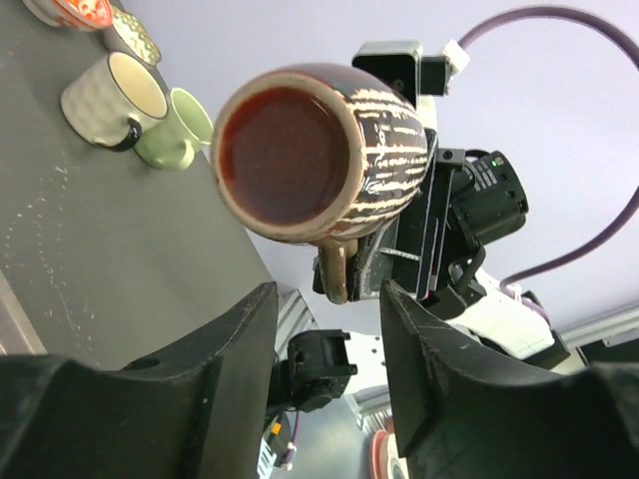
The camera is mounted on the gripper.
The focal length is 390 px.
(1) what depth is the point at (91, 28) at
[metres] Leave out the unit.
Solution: 0.497
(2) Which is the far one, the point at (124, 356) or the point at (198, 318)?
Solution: point at (198, 318)
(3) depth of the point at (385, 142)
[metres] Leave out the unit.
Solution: 0.105
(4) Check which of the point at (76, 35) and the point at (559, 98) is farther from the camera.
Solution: point at (559, 98)
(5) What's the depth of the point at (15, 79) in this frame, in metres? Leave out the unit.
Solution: 0.413
